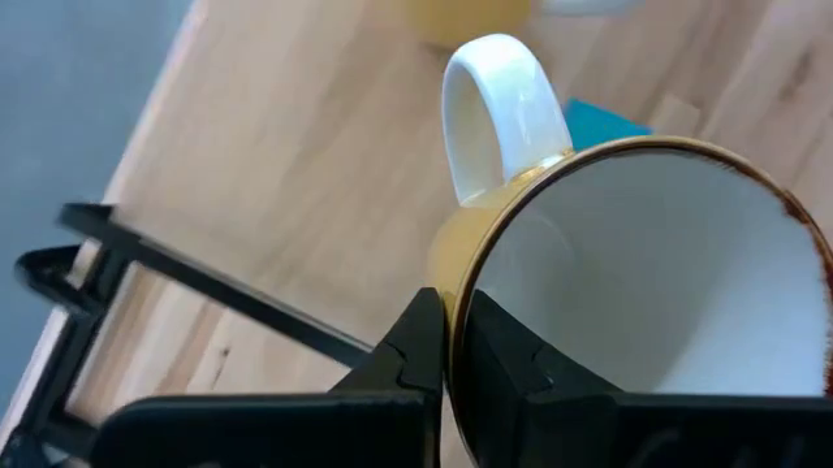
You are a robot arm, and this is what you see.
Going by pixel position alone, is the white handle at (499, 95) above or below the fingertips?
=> above
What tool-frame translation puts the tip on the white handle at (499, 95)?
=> right 0.9 cm / up 5.3 cm / forward 1.1 cm
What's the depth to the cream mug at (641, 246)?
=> 12.2 cm
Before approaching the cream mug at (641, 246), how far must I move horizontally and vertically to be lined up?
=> right 5.4 cm / up 1.1 cm
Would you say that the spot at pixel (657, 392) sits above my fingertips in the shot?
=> no
